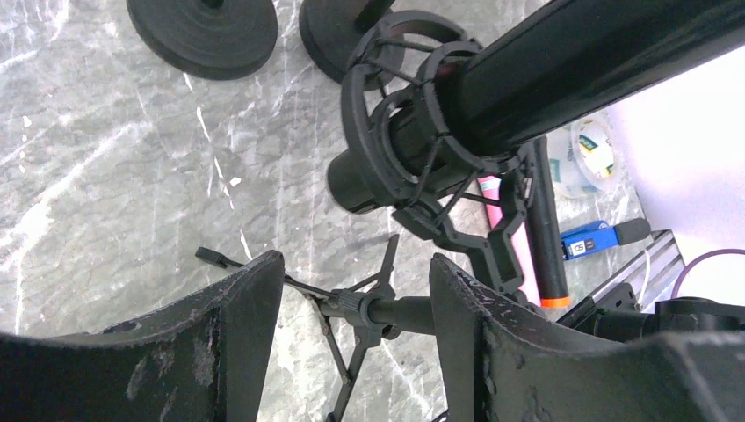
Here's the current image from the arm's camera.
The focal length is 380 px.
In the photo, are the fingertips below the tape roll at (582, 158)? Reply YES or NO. YES
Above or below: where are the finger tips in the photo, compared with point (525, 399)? above
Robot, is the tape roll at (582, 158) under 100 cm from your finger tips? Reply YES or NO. YES
